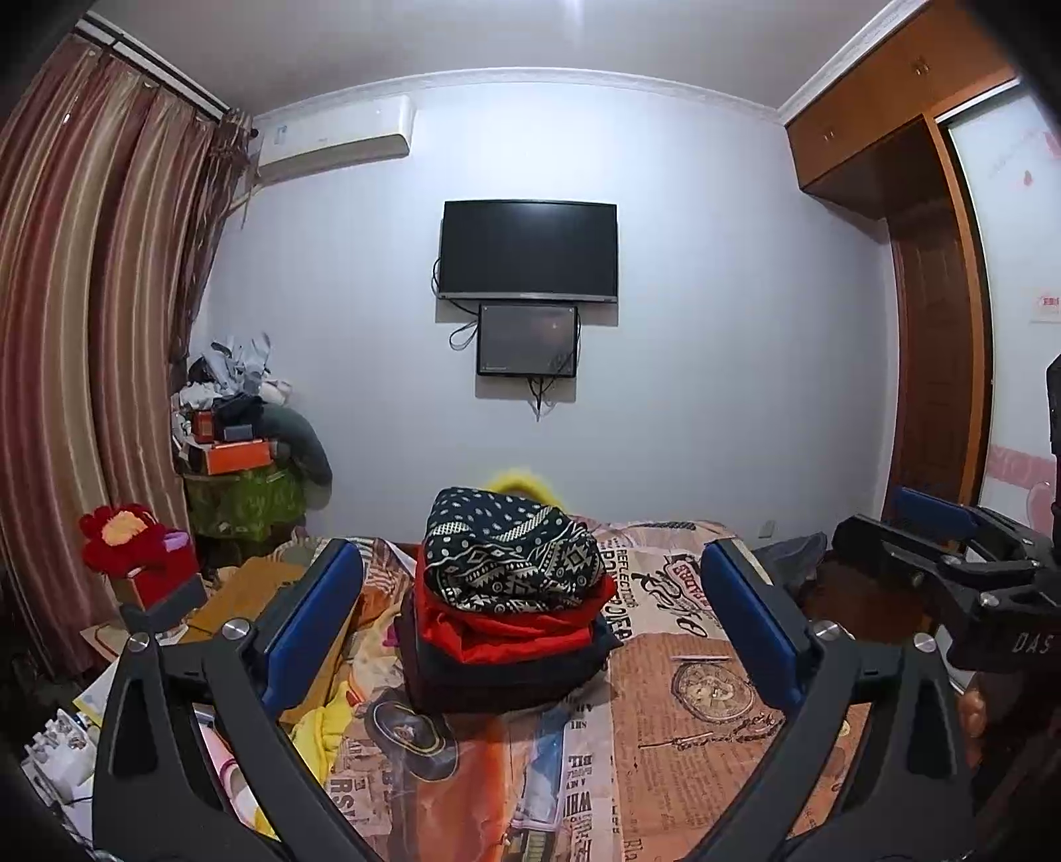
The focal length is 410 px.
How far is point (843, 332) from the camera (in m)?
1.563
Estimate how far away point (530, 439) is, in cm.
166.8
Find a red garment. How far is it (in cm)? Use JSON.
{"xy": [477, 638], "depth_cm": 39.1}
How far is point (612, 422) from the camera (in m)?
1.654
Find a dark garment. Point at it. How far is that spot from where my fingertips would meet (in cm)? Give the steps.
Where the fingertips would meet: at (526, 534), depth: about 13.1 cm
Dark garment: at (499, 552), depth: about 41.6 cm
Ahead = object depth - fingertip depth = 41.6 - 13.1 = 28.5 cm
Right of the fingertips: about -3.0 cm
Down from the fingertips: about 9.6 cm
Distance = sqrt(ahead^2 + right^2 + down^2) = sqrt(28.5^2 + (-3.0)^2 + 9.6^2) = 30.2 cm
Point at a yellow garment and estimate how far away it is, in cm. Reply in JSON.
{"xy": [318, 731], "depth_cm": 35.5}
